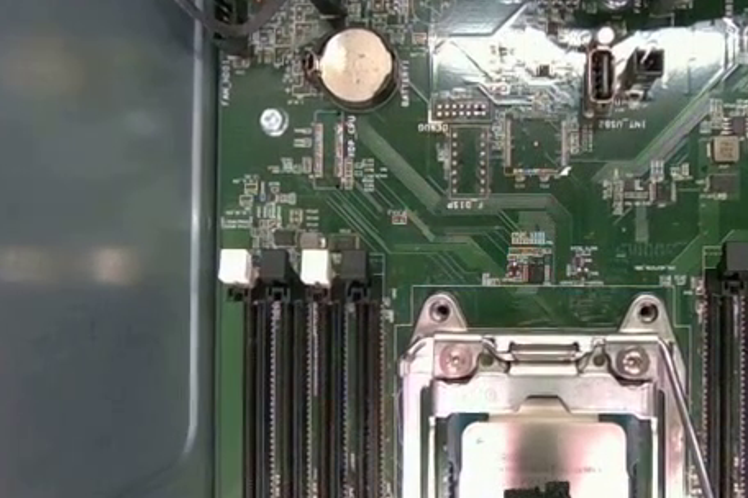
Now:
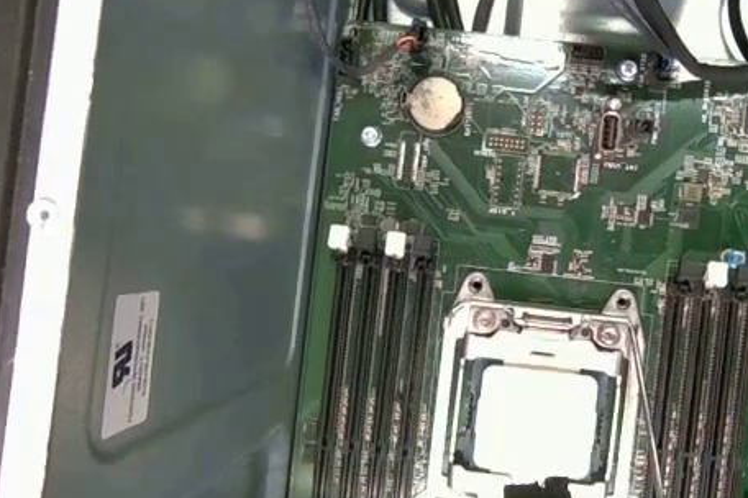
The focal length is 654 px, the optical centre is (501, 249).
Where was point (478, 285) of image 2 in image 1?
[443, 311]
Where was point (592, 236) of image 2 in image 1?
[594, 226]
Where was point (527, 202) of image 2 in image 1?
[498, 188]
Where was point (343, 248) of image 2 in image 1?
[244, 281]
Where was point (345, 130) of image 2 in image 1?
[238, 117]
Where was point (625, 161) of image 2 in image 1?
[628, 116]
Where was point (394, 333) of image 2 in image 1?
[334, 390]
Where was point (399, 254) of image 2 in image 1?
[323, 281]
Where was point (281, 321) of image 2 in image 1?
[165, 395]
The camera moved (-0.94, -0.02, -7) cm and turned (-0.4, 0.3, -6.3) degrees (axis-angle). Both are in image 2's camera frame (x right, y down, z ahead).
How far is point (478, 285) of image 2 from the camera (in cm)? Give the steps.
Match in image 1: (443, 311)
Lens distortion: small
Without the rotation = (443, 311) rotated by (0.4, -0.3, 6.3) degrees = (433, 300)
Parallax in x = 433 - 478 = -45 px
Pixels from centre = 433 - 501 = -68 px
Depth = (focal length * move right - pixels from centre * move ahead) / parallax = (654 * (-0.94) - (-68) * (-7)) / (-45) = (-614.76 - 476) / (-45) = -1090.76 / (-45) = 24.2 cm
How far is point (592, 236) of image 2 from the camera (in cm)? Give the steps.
Match in image 1: (594, 226)
Lens distortion: small
Without the rotation = (594, 226) rotated by (0.4, -0.3, 6.3) degrees = (593, 232)
Parallax in y = 232 - 236 = -4 px, too small to triangulate
Depth ≈ 24.7 cm
